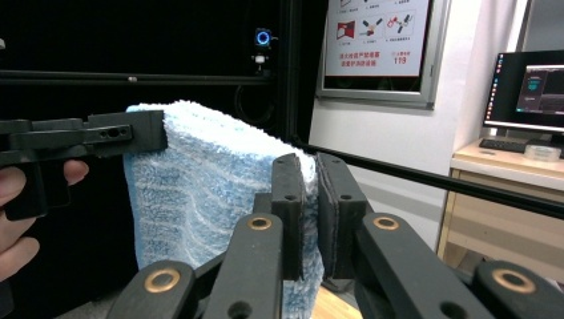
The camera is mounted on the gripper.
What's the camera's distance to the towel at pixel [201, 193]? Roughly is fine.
15 centimetres
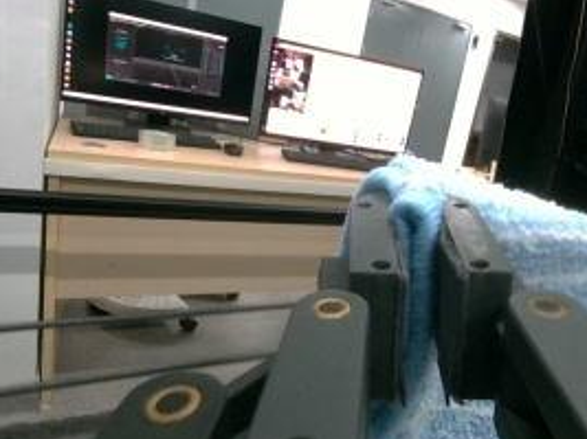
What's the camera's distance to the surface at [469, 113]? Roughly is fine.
514 centimetres
